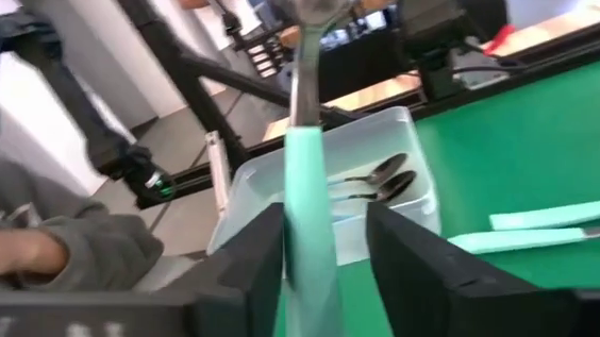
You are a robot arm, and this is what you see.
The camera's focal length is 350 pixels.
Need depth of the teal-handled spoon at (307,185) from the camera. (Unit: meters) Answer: 0.099 meters
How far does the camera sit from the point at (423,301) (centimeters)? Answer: 7.1 centimeters
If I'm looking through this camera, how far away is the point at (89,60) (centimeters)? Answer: 397.0 centimeters
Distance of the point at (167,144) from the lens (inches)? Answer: 155.5 inches
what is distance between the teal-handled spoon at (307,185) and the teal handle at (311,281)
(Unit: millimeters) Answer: 26 millimeters
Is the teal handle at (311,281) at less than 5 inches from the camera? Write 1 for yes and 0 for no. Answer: 1
